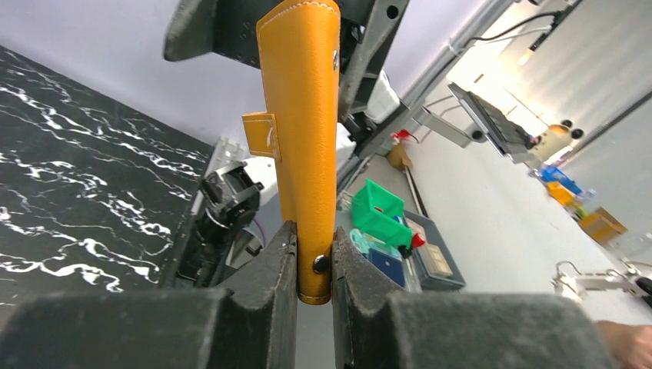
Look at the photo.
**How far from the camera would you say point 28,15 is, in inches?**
approx. 23.6 in

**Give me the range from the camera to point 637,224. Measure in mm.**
approx. 2016 mm

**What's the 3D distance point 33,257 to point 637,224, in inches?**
approx. 110.7 in

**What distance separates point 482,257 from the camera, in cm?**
approx. 245.3 cm

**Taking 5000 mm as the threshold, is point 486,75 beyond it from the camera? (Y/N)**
N

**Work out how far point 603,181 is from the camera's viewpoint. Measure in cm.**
approx. 226.8 cm

